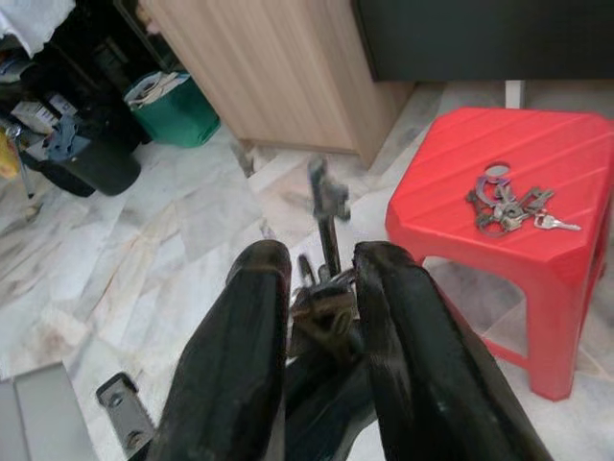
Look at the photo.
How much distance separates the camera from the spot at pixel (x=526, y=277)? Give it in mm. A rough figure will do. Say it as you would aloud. four hundred ninety-two millimetres
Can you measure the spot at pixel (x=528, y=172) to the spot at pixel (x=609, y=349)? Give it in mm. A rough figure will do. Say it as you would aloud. four hundred eighty-five millimetres
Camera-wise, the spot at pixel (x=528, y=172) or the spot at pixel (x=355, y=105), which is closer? the spot at pixel (x=528, y=172)
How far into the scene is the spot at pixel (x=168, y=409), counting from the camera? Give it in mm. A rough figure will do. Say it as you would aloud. fifty-six millimetres
